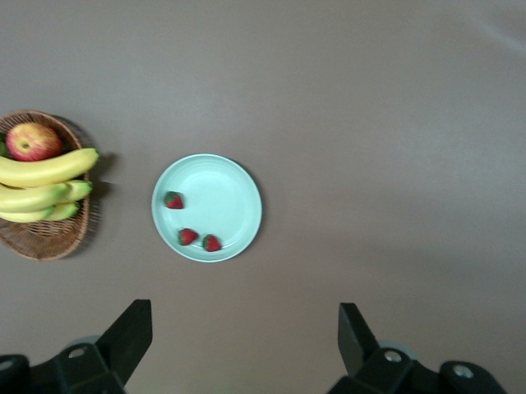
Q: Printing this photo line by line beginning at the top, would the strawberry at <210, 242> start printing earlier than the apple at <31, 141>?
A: no
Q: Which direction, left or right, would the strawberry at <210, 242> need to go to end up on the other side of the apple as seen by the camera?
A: left
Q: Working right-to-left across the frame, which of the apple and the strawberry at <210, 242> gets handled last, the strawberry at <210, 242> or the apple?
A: the apple
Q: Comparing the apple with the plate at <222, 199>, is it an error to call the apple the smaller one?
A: no
